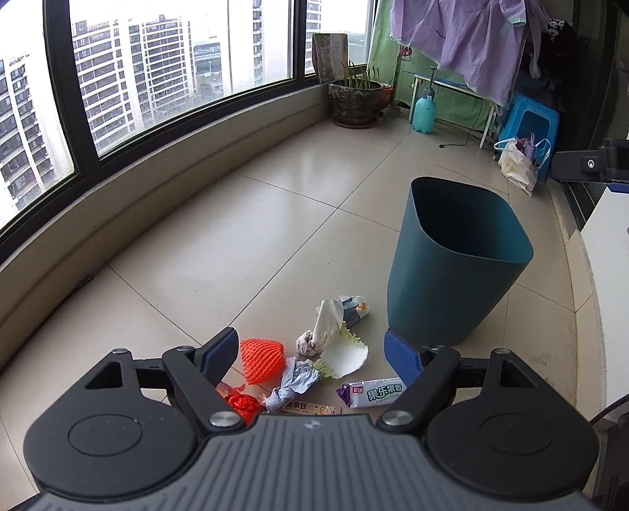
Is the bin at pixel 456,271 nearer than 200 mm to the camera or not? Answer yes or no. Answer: No.
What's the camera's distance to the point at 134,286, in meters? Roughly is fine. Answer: About 0.64 m.
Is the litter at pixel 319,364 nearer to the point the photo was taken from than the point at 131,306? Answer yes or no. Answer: Yes.
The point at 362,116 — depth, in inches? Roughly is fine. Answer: About 54 in.
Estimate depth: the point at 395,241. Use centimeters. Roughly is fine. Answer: About 79 cm.
